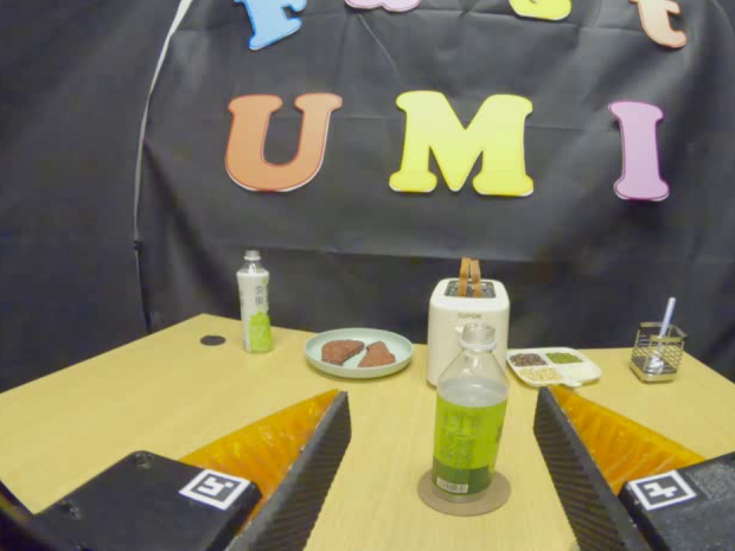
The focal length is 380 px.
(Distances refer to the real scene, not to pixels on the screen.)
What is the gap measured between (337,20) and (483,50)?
426 millimetres

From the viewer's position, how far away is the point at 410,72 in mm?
831

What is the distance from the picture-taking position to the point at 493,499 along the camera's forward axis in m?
0.30

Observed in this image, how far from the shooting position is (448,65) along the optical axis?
31.79 inches

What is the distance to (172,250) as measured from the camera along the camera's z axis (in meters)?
0.93

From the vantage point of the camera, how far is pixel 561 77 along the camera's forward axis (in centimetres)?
74.5

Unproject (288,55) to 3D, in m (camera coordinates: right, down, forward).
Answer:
(-0.255, -0.675, 0.870)

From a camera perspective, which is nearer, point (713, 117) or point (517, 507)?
point (517, 507)

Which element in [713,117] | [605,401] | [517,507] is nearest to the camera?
[517,507]

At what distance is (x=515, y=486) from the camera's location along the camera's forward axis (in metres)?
0.32

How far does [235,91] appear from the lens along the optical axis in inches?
34.95

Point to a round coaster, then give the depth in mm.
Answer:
[464,495], 301 mm

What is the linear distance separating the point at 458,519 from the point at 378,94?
0.97 m

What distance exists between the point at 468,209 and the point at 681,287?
24.05 inches

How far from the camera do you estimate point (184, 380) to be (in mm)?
526

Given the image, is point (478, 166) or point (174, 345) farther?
point (478, 166)

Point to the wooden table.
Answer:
(95,412)

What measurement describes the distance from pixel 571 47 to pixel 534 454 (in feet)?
3.46

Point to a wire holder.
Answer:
(658,351)

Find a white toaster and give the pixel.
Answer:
(467, 326)

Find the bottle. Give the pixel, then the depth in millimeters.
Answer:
(470, 411), 282 millimeters

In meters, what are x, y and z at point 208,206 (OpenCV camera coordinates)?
(-0.417, -0.187, 0.907)

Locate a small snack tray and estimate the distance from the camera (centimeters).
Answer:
(554, 365), 59.0 centimeters
